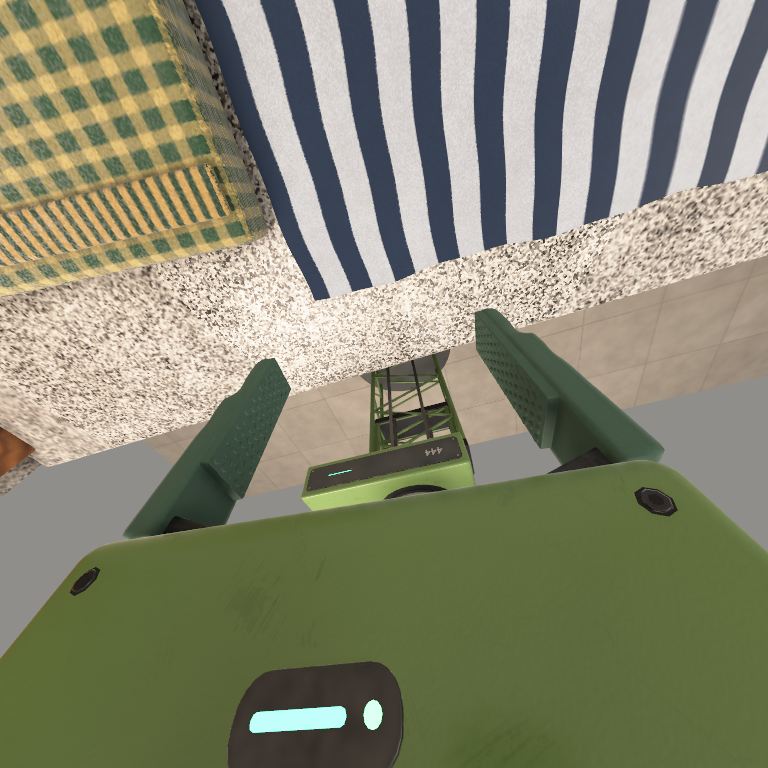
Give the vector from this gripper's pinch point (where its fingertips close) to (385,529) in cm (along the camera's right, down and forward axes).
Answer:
(0.5, 4.0, -10.1)

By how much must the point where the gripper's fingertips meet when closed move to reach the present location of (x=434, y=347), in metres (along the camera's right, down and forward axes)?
(0.123, -0.070, 0.494)

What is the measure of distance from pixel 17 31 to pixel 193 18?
18.5 centimetres

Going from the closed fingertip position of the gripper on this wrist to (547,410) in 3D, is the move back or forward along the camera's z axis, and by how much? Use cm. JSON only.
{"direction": "back", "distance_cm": 6.7}

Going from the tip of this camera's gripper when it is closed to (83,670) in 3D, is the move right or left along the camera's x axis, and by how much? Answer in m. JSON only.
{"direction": "left", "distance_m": 0.037}

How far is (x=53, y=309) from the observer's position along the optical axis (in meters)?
0.57

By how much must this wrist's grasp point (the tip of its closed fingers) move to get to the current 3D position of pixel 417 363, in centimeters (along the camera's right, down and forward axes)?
(17.1, -8.6, 120.7)

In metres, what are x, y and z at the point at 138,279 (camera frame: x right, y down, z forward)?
(-0.484, -0.206, 0.537)

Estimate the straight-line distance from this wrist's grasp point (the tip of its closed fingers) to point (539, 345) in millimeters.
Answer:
77

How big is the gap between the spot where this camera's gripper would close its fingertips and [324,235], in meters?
0.45

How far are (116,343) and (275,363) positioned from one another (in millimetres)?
724

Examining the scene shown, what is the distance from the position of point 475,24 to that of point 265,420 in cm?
57.5

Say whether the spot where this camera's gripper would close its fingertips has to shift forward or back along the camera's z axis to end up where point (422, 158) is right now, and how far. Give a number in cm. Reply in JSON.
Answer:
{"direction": "forward", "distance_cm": 29.4}

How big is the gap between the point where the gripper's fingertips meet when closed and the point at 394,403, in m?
1.70

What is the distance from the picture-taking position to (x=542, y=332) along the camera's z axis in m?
1.56

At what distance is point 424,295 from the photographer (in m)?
0.57

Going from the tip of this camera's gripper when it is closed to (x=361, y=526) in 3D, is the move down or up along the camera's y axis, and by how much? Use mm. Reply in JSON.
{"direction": "down", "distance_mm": 40}

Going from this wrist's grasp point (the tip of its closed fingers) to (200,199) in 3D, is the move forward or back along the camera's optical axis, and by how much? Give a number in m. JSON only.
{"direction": "forward", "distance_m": 0.227}

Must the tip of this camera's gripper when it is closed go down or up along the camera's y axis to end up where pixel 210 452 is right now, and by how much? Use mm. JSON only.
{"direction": "down", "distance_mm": 39}

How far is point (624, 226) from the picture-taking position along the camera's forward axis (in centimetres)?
50.3
